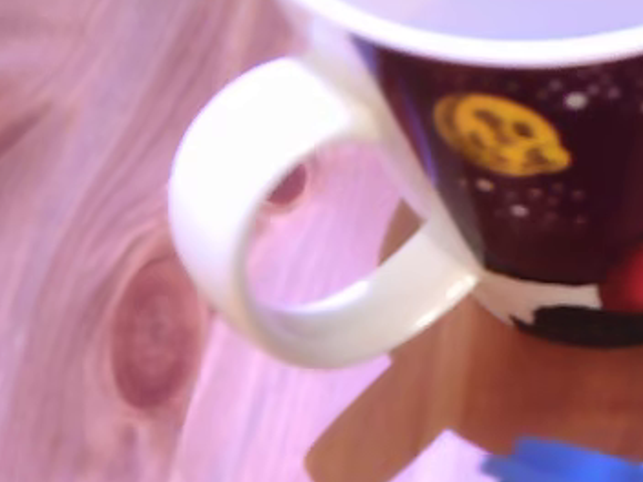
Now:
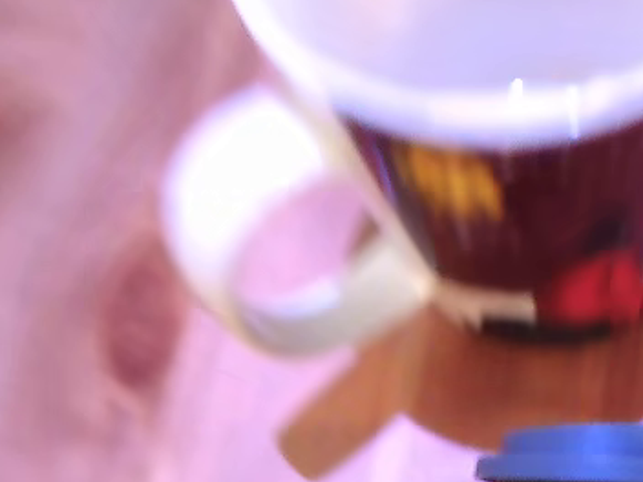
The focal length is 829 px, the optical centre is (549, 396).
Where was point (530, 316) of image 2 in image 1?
[593, 309]
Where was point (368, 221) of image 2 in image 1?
[405, 213]
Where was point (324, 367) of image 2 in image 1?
[358, 379]
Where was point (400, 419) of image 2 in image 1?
[445, 434]
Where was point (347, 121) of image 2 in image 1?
[379, 56]
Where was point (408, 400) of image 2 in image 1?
[453, 413]
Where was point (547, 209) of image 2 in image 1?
[623, 164]
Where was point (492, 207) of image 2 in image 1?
[556, 164]
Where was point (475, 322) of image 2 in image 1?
[527, 320]
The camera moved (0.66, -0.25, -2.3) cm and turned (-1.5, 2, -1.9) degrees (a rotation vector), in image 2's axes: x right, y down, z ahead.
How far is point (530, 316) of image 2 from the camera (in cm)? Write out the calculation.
Same point in image 1: (593, 309)
Lens distortion: small
Corrected for the turn = (593, 309) rotated by (1.5, -2, 1.9) degrees = (567, 288)
Disparity in x = 567 - 530 = 37 px
Pixels from centre = 567 - 549 = 18 px
Depth = (focal length * move right - pixels from centre * move ahead) / disparity = (829 * 0.66 - 18 * (-2.3)) / 37 = (547.14 - (-41.4)) / 37 = 588.54 / 37 = 15.9 cm
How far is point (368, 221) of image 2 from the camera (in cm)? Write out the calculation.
Same point in image 1: (405, 213)
Lens distortion: small
Corrected for the turn = (405, 213) rotated by (1.5, -2, 1.9) degrees = (381, 184)
Disparity in y = 184 - 221 = -37 px
Pixels from centre = 184 - 396 = -212 px
Depth = (focal length * move down - pixels from centre * move ahead) / disparity = (829 * (-0.25) - (-212) * (-2.3)) / (-37) = (-207.25 - 487.6) / (-37) = -694.85 / (-37) = 18.8 cm
